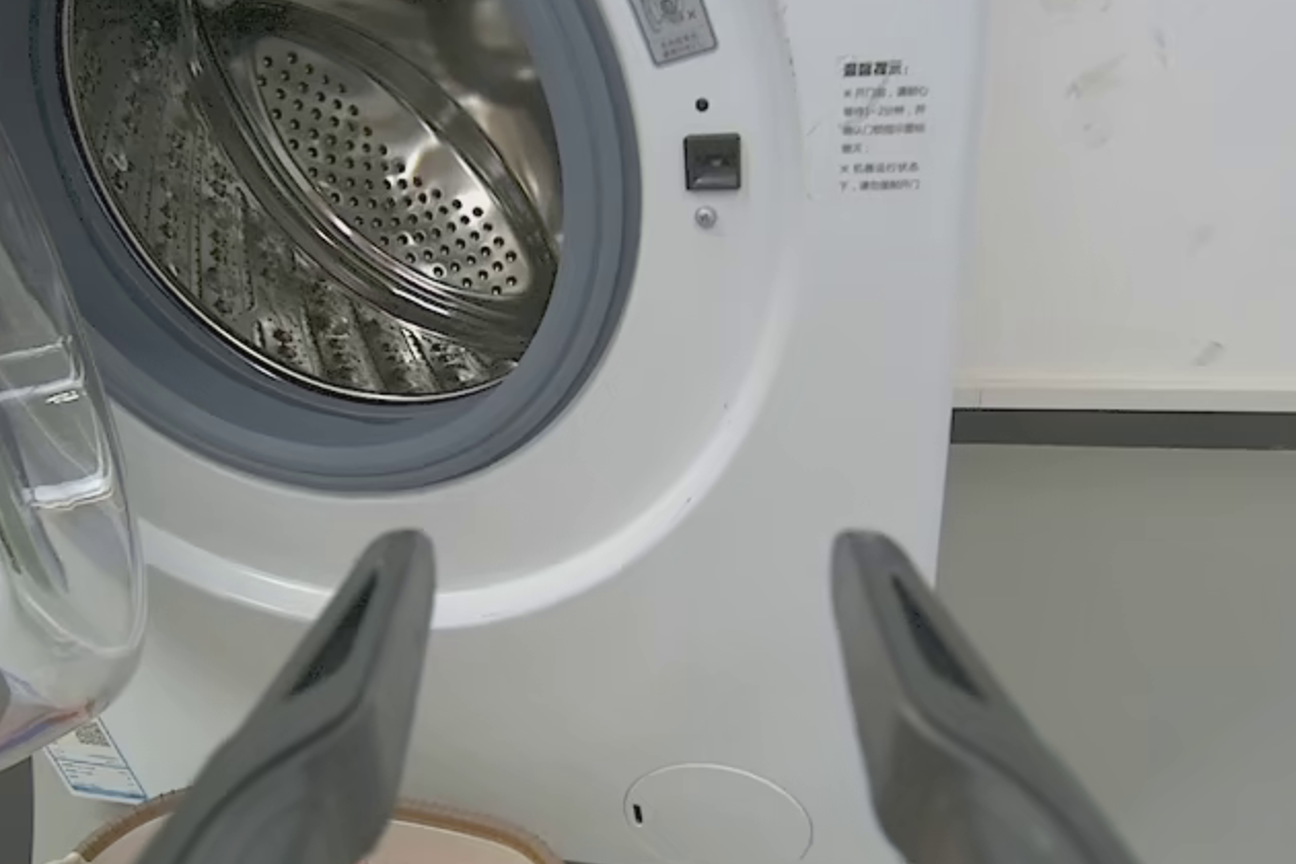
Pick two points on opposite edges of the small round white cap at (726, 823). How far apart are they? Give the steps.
Actual size ~ 11.1 cm
Endpoints: (629, 807), (811, 837)
Size in pixels = sqrt((811 - 629)**2 + (837 - 807)**2) = 184 px
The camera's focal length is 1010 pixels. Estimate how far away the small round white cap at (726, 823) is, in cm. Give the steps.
Depth = focal length * actual size / size in pixels = 1010 * 11.1 / 184 = 60.9 cm
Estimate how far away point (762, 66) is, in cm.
37.5
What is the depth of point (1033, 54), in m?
0.881
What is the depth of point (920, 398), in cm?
42.0
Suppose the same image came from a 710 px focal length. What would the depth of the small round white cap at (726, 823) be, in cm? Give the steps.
Depth = focal length * actual size / size in pixels = 710 * 11.1 / 184 = 42.8 cm
